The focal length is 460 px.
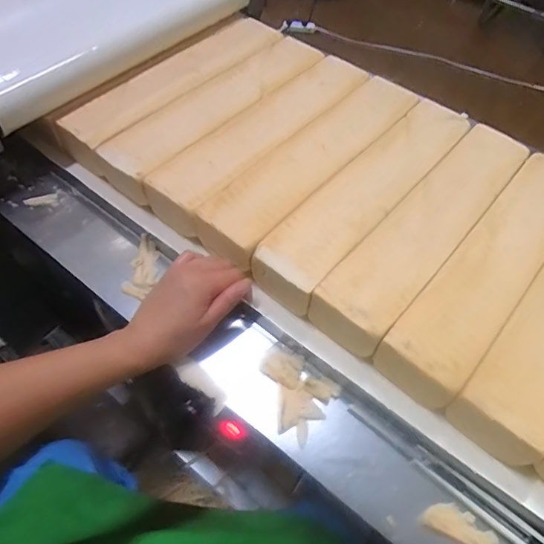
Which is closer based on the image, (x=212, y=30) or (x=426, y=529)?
(x=426, y=529)

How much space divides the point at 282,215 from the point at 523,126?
2224 mm

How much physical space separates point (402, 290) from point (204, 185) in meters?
0.238

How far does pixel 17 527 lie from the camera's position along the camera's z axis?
1.699 feet

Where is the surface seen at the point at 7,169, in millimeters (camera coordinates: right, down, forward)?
(-329, -128, 567)

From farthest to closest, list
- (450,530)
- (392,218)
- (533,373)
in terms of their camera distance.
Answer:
(392,218) > (533,373) > (450,530)

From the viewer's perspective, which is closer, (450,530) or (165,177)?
(450,530)

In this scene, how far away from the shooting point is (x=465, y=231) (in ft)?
1.584

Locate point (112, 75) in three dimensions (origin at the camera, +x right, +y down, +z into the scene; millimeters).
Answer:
(-204, -251, 581)

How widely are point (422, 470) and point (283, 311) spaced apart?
191mm

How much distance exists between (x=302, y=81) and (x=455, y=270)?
1.151 feet

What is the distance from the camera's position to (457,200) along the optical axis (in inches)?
20.08

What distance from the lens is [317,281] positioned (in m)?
0.433

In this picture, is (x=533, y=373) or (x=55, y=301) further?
(x=55, y=301)

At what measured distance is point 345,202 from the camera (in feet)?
1.626

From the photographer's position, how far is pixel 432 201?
50.7 cm

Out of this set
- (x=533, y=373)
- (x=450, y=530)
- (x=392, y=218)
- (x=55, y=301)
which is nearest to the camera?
(x=450, y=530)

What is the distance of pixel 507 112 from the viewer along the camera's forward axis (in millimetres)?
2213

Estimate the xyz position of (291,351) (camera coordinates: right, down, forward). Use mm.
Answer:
(19, 77, 441)

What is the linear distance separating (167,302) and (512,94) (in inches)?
91.04

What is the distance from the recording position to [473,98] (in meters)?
2.225

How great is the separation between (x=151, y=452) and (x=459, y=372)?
100.1 cm

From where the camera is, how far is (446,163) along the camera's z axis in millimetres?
544
